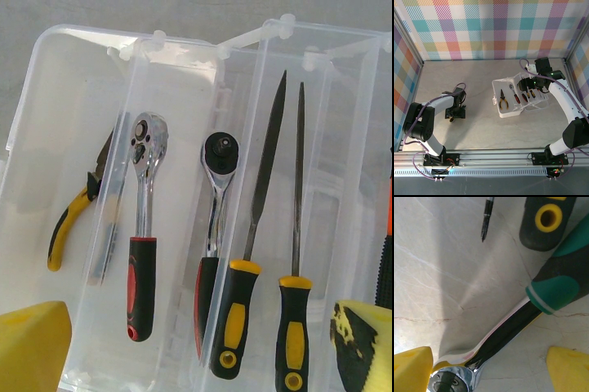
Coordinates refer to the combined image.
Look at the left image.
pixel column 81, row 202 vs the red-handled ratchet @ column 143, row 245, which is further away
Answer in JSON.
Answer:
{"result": "pixel column 81, row 202"}
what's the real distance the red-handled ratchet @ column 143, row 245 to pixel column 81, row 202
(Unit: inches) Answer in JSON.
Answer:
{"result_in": 4.6}
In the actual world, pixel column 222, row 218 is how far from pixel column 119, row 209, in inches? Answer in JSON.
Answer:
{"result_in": 5.0}
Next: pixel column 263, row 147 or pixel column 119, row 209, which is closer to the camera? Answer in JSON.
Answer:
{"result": "pixel column 263, row 147"}
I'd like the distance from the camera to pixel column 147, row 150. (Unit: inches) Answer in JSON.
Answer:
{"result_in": 8.4}
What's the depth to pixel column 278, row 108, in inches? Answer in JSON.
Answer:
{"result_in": 7.4}
